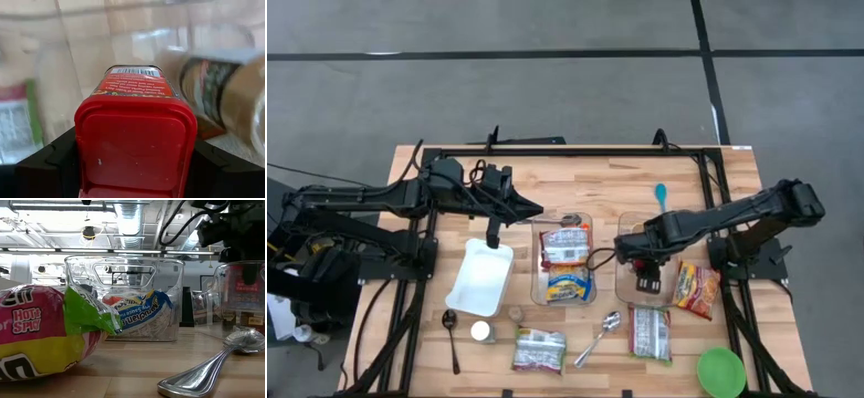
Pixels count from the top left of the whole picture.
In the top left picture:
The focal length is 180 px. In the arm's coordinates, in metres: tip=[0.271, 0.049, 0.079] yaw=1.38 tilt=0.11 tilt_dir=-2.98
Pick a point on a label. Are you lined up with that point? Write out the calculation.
Label: pixel (219, 87)
Spot straight below the gripper: (127, 130)
Error right in the image ≈ 0.055 m
Error up in the image ≈ 0.026 m
Image right, in the arm's axes = (cos(yaw), sin(yaw)) = (cos(1.38), sin(1.38)) = (0.190, 0.982)
Image up, in the arm's axes = (-sin(yaw), cos(yaw)) = (-0.982, 0.190)
Move = error right × image right + error up × image up = 0.055 × (0.190, 0.982) + 0.026 × (-0.982, 0.190) = (-0.015, 0.059) m
New position = tip + move = (0.271, 0.049) + (-0.015, 0.059) = (0.256, 0.108) m
Length of the move = √((-0.015)² + 0.059²) = 0.061 m
Lined up (within 0.02 m)? 0.061 ≥ 0.02, so no
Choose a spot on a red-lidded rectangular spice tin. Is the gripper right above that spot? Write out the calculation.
Red-lidded rectangular spice tin: pixel (136, 119)
Spot straight below the gripper: (127, 130)
Error right in the image ≈ 0.000 m
Error up in the image ≈ 0.022 m
Image right, in the arm's axes = (cos(yaw), sin(yaw)) = (cos(1.38), sin(1.38)) = (0.190, 0.982)
Image up, in the arm's axes = (-sin(yaw), cos(yaw)) = (-0.982, 0.190)
Move = error right × image right + error up × image up = 0.000 × (0.190, 0.982) + 0.022 × (-0.982, 0.190) = (-0.022, 0.004) m
New position = tip + move = (0.271, 0.049) + (-0.022, 0.004) = (0.249, 0.053) m
Length of the move = √((-0.022)² + 0.004²) = 0.022 m
Lined up (within 0.02 m)? 0.022 ≥ 0.02, so no
